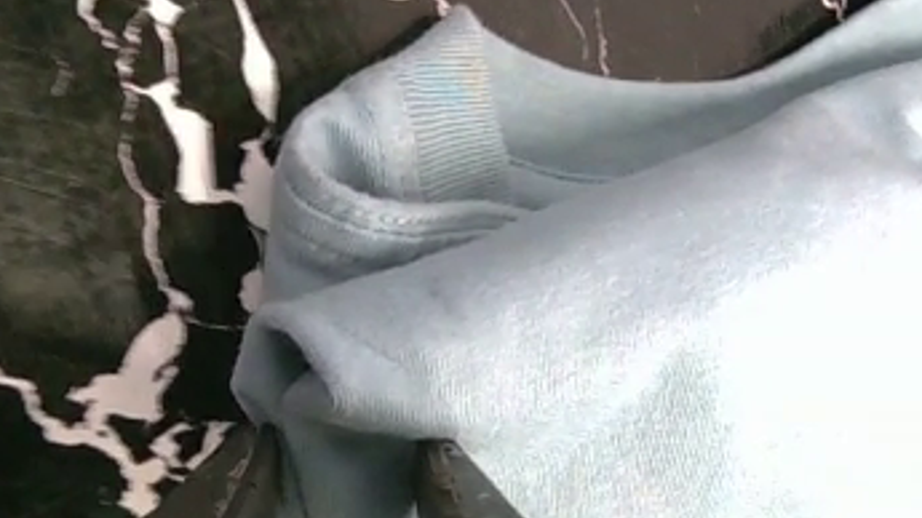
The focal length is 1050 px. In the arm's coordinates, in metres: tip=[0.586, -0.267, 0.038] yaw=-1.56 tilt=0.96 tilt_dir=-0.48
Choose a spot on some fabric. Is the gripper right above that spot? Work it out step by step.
Fabric: pixel (650, 295)
Where the gripper would land: (346, 459)
Offset right in the picture ≈ 0.050 m
Offset up in the picture ≈ 0.023 m
Picture right, in the arm's axes = (cos(yaw), sin(yaw)) = (cos(-1.56), sin(-1.56)) = (0.011, -1.000)
Picture up, in the arm's axes = (-sin(yaw), cos(yaw)) = (1.000, 0.011)
Move = offset right × picture right + offset up × picture up = 0.050 × (0.011, -1.000) + 0.023 × (1.000, 0.011) = (0.024, -0.050) m
Target = tip + move = (0.586, -0.267) + (0.024, -0.050) = (0.610, -0.317) m
Distance to move = √(0.024² + (-0.050)²) = 0.055 m
Lined up (within 0.02 m)? 0.055 ≥ 0.02, so no
